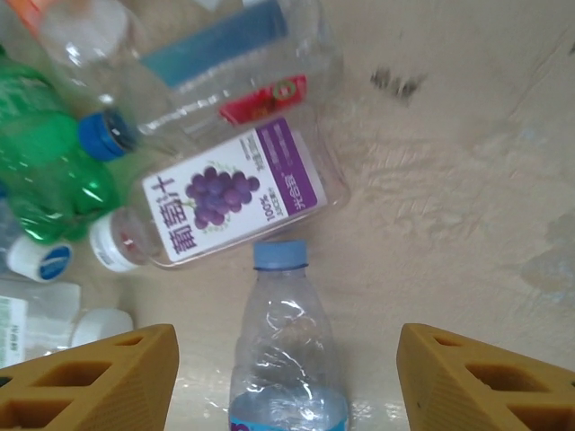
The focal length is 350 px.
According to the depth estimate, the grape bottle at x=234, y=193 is 19.8 cm from the camera.
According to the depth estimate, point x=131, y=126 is 20.8 cm from the camera.
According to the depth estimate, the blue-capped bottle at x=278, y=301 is 21.1 cm from the camera.
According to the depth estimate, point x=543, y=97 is 20.4 cm from the camera.
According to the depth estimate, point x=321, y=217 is 23.0 cm from the camera.
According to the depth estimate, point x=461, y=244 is 21.4 cm from the camera.
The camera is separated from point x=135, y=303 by 25.7 cm.
